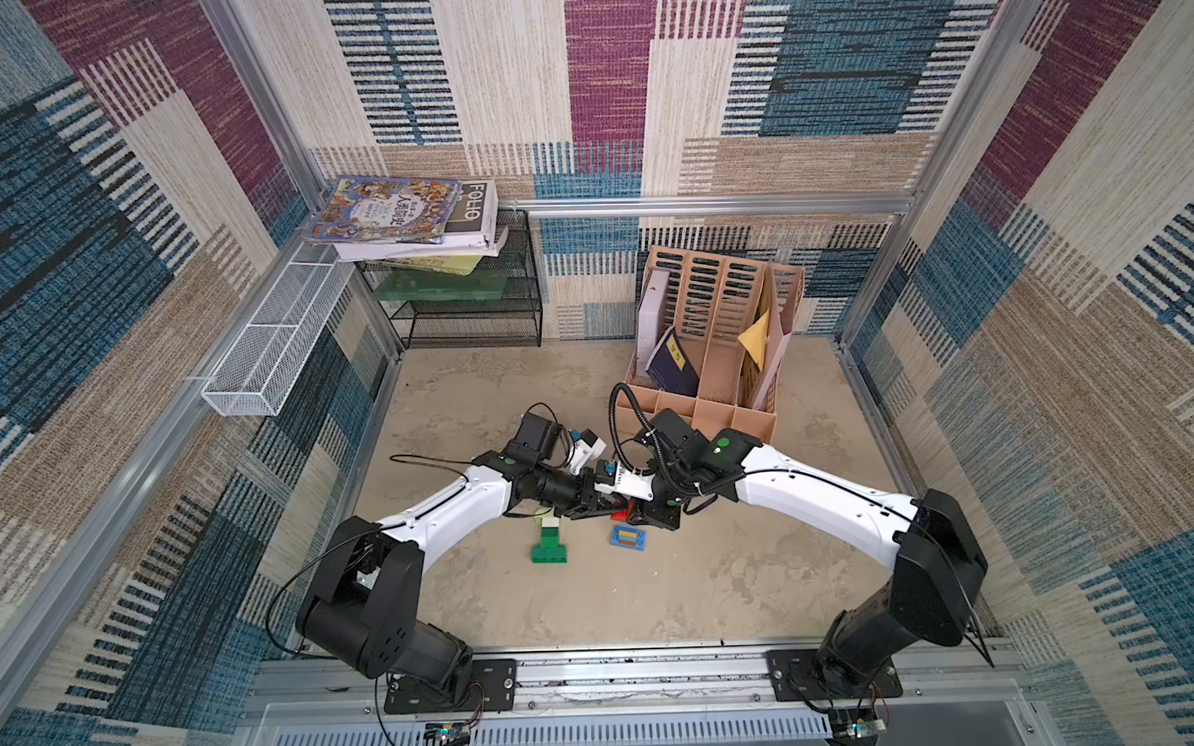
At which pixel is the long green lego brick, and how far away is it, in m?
(541, 554), 0.865 m
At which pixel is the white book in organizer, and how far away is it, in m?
(653, 308), 0.997 m
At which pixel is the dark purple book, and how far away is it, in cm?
(670, 367), 104.3 cm
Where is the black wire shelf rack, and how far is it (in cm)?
(431, 306), 116.9 cm
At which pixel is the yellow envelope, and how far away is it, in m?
(754, 339), 0.879 m
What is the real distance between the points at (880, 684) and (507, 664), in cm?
59.3
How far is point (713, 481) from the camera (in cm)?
57.6
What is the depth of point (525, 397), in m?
1.161
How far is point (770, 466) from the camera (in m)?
0.556
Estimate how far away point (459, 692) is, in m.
0.672
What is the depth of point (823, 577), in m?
0.855
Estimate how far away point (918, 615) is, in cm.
45.6
